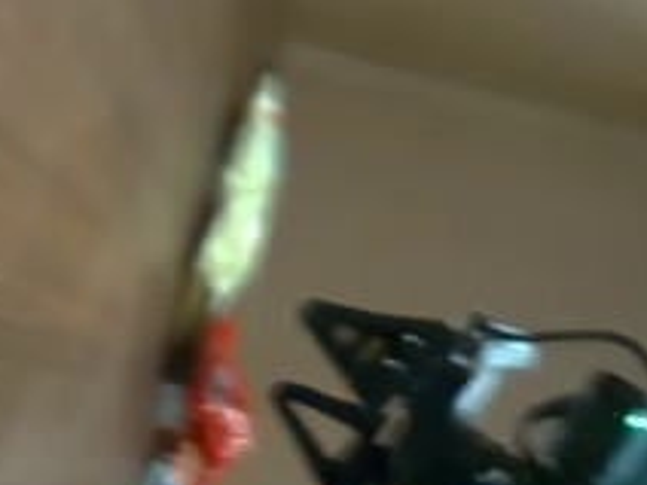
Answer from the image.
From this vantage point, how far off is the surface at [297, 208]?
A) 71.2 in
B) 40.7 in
B)
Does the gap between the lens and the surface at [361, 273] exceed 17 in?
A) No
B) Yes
B)
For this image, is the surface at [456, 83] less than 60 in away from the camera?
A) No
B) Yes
B)
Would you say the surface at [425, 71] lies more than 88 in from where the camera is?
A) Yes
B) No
B)
